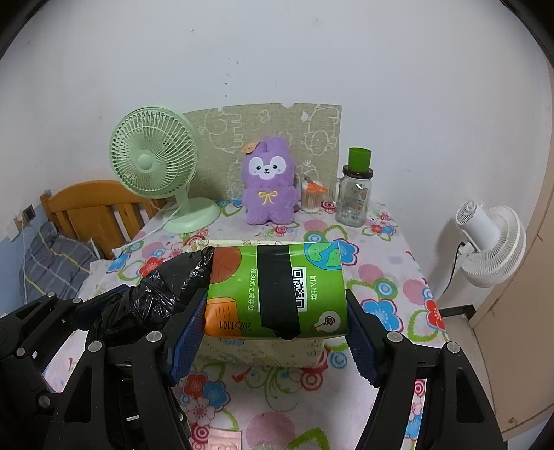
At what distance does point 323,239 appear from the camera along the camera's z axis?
478 millimetres

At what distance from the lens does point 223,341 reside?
0.652 feet

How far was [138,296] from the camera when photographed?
109 millimetres

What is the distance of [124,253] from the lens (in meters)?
0.453

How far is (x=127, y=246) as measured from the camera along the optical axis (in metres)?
0.473

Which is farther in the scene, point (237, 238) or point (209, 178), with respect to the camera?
point (209, 178)

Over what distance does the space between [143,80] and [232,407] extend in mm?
805

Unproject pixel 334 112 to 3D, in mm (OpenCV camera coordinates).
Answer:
(149, -297, 503)

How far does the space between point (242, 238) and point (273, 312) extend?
406 millimetres

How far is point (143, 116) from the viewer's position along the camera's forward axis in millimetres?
336

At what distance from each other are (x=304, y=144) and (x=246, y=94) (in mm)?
207

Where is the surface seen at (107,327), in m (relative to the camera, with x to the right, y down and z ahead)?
(-0.104, 0.061, 0.092)

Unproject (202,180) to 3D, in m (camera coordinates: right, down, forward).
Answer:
(-0.230, -0.139, 0.644)

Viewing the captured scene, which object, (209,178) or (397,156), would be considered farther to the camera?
(209,178)

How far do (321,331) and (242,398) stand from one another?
0.214 metres

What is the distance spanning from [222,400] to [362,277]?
0.313m

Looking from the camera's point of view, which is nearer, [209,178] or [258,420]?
[258,420]

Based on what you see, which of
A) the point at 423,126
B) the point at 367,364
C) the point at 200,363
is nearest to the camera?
the point at 367,364

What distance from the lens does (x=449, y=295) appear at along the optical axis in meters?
0.860

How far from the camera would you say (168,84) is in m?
0.476

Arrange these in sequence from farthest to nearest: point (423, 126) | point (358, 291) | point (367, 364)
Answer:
point (423, 126)
point (358, 291)
point (367, 364)

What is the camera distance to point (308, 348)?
0.670 ft

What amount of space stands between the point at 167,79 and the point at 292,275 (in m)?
0.661
